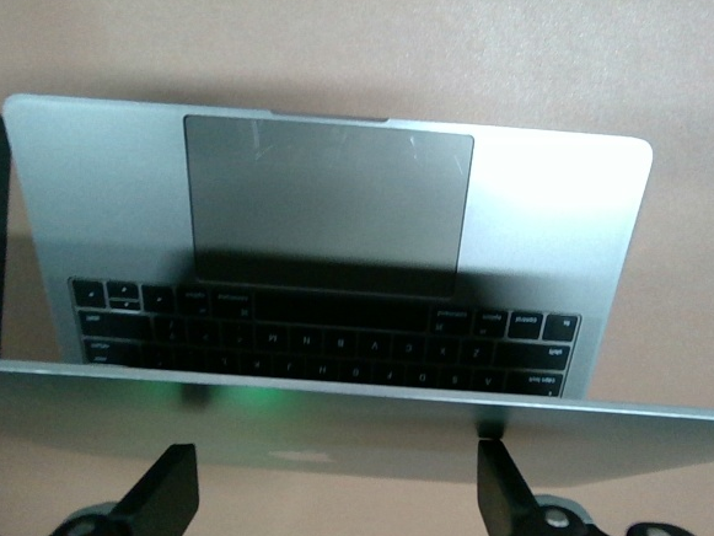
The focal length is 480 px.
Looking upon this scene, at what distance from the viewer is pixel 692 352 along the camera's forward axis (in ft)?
0.851

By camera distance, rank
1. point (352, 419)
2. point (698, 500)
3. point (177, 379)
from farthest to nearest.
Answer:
point (698, 500)
point (177, 379)
point (352, 419)

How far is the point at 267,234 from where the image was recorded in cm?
24.1

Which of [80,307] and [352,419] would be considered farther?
[80,307]

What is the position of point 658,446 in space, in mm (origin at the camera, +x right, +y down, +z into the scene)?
(94, 56, 145)

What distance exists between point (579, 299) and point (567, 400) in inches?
5.51

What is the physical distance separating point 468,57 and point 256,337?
177mm

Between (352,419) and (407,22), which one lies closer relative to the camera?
(352,419)

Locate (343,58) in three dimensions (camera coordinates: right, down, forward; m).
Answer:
(-0.006, -0.095, 0.216)

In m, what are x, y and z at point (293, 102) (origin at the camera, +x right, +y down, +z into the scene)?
(-0.030, -0.078, 0.224)

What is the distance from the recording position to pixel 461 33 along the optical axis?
0.210 metres

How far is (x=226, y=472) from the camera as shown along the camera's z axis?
311mm

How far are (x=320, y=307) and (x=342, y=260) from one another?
0.099ft

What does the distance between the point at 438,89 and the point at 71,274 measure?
211 mm

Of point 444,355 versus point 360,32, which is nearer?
point 360,32

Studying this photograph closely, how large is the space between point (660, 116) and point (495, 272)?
0.104 meters

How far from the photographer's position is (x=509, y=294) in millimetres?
246

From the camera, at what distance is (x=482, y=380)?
0.871 ft

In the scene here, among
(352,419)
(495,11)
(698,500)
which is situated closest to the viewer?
(352,419)

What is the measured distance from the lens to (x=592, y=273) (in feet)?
0.786

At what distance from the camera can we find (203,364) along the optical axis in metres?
0.271

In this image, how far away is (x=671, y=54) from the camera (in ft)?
0.681
